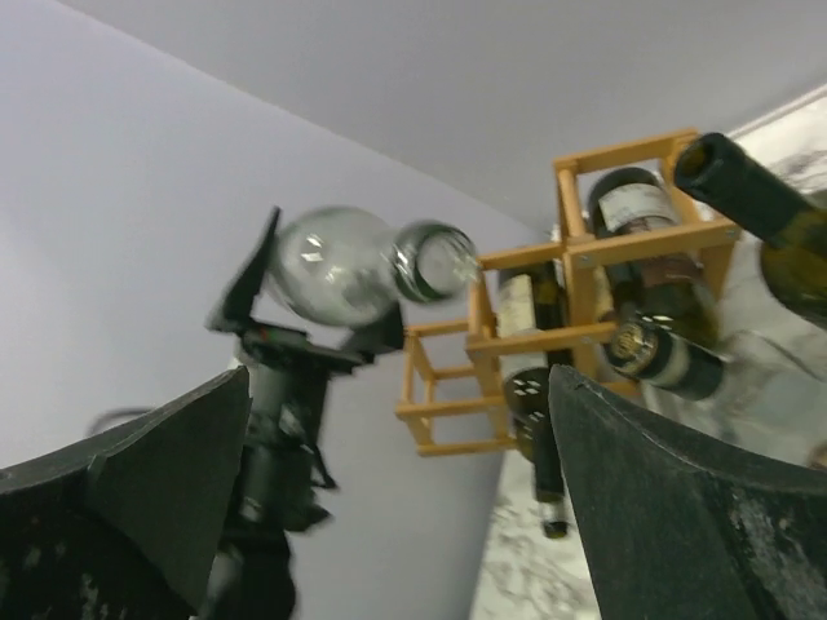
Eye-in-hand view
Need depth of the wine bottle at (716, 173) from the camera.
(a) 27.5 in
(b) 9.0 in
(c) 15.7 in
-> b
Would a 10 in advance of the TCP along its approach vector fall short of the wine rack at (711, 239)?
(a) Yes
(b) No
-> b
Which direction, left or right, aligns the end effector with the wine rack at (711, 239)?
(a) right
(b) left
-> a
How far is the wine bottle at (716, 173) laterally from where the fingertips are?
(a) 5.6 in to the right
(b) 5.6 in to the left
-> a
